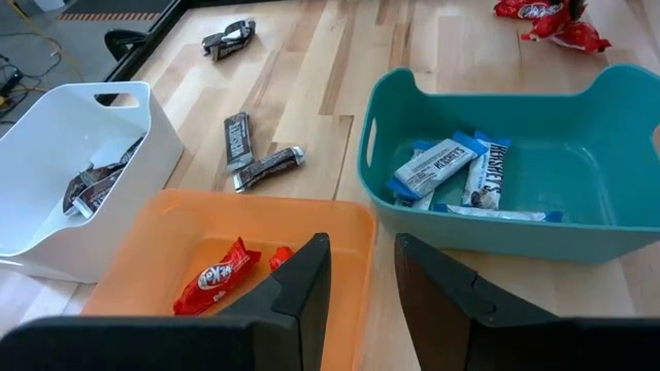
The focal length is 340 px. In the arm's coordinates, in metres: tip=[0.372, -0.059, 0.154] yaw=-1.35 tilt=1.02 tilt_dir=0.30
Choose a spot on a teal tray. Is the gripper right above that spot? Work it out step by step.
Teal tray: pixel (581, 164)
Where the gripper would land: (379, 354)
Offset right in the picture ≈ 0.185 m
Offset up in the picture ≈ 0.140 m
Picture right, in the arm's axes = (cos(yaw), sin(yaw)) = (cos(-1.35), sin(-1.35)) = (0.219, -0.976)
Picture up, in the arm's axes = (-sin(yaw), cos(yaw)) = (0.976, 0.219)
Move = offset right × picture right + offset up × picture up = 0.185 × (0.219, -0.976) + 0.140 × (0.976, 0.219) = (0.177, -0.150) m
New position = tip + move = (0.372, -0.059) + (0.177, -0.150) = (0.549, -0.209) m
Length of the move = √(0.177² + (-0.150)²) = 0.232 m
Lined up (within 0.02 m)? 0.232 ≥ 0.02, so no
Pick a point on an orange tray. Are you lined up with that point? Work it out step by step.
Orange tray: pixel (191, 222)
Where the gripper would land: (379, 354)
Offset right in the picture ≈ -0.145 m
Offset up in the picture ≈ 0.096 m
Picture right, in the arm's axes = (cos(yaw), sin(yaw)) = (cos(-1.35), sin(-1.35)) = (0.219, -0.976)
Picture up, in the arm's axes = (-sin(yaw), cos(yaw)) = (0.976, 0.219)
Move = offset right × picture right + offset up × picture up = -0.145 × (0.219, -0.976) + 0.096 × (0.976, 0.219) = (0.062, 0.163) m
New position = tip + move = (0.372, -0.059) + (0.062, 0.163) = (0.434, 0.104) m
Length of the move = √(0.062² + 0.163²) = 0.174 m
Lined up (within 0.02 m)? 0.174 ≥ 0.02, so no
